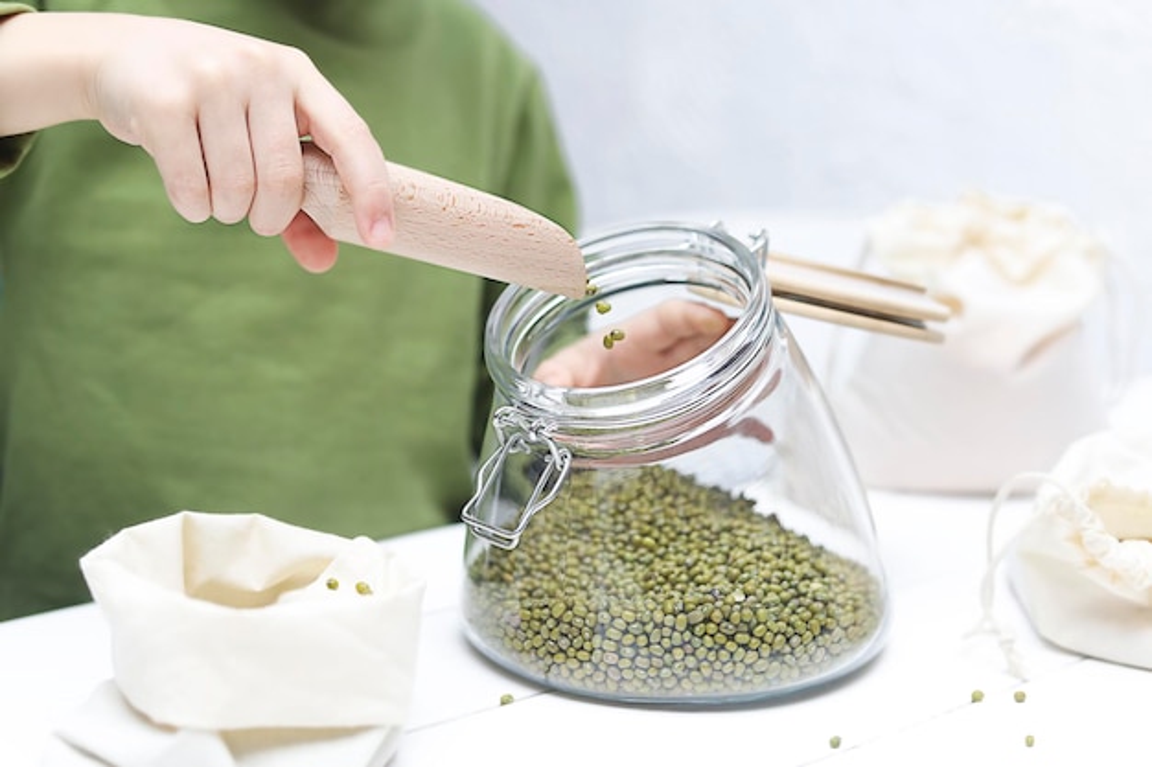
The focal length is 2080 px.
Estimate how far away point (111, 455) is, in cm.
105.6
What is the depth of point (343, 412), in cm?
110.6
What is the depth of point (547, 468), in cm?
78.7
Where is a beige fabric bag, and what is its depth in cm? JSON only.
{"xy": [987, 348], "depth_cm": 101.3}
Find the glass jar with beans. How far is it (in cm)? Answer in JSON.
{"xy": [667, 488], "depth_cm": 80.0}
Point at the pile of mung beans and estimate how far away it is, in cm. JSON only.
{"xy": [668, 595], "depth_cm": 77.4}
